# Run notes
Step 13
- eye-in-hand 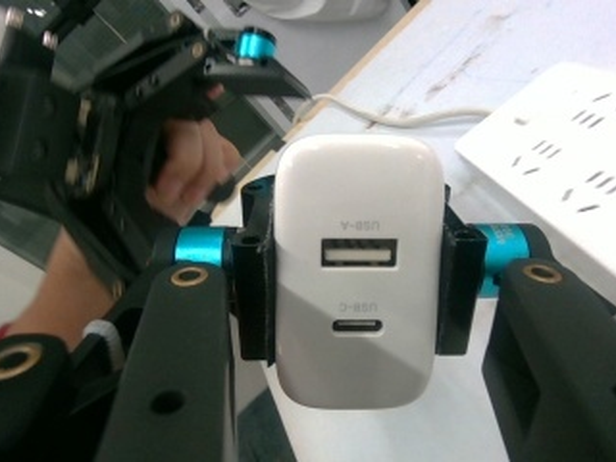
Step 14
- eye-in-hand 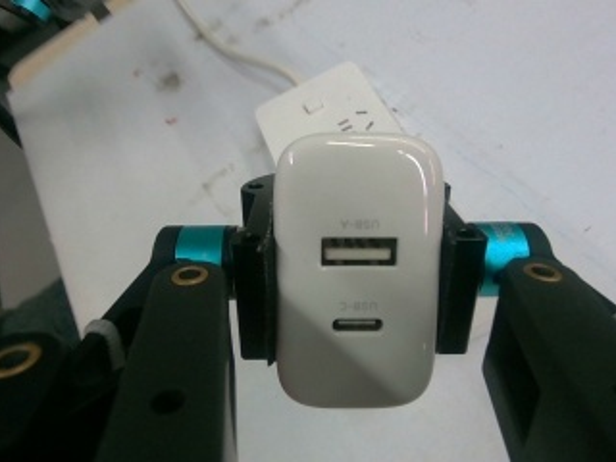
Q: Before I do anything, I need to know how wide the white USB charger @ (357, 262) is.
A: 3.3 cm
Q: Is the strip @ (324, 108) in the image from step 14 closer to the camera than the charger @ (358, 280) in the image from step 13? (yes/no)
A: No
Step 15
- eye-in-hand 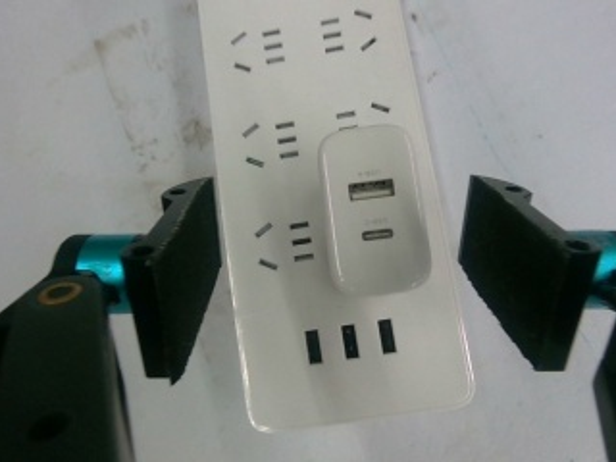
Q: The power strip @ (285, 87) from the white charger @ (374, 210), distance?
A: 8.4 cm
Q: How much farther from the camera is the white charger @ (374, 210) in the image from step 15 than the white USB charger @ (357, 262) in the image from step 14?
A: 2.7 cm
